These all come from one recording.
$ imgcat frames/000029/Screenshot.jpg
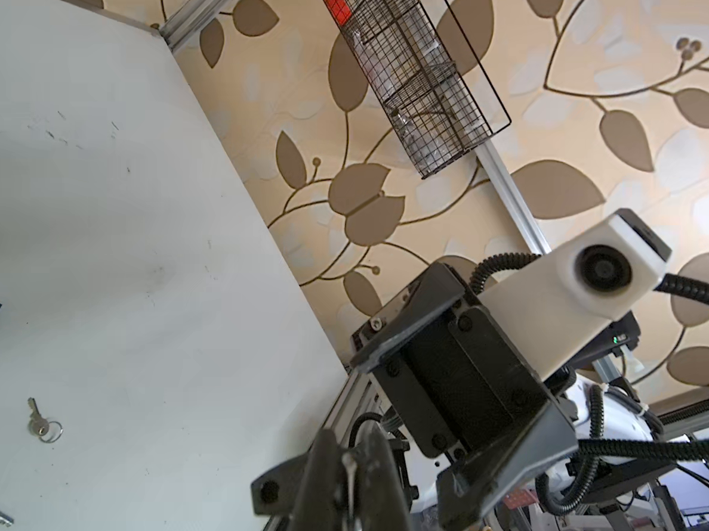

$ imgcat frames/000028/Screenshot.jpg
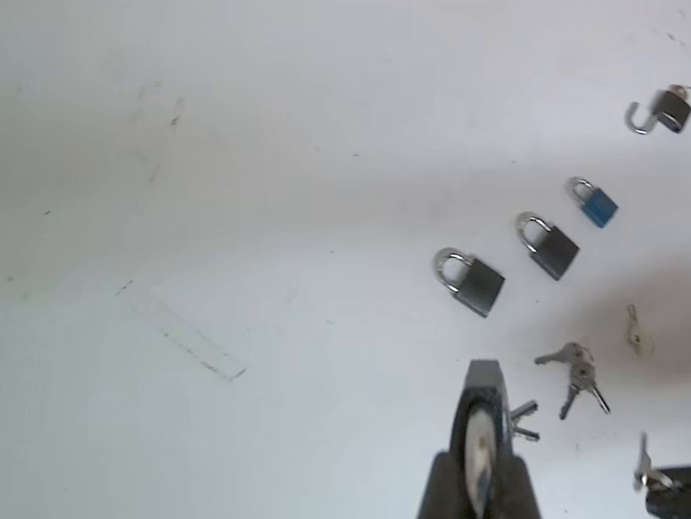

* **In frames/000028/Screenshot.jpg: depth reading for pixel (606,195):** 395mm.
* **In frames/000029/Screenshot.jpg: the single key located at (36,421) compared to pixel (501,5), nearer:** The single key located at (36,421).
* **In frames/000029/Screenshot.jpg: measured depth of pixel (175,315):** 493mm.
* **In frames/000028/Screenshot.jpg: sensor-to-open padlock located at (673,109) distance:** 415mm.
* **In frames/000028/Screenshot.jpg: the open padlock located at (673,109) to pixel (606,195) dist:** 120mm.
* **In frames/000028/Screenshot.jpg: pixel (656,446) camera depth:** 359mm.
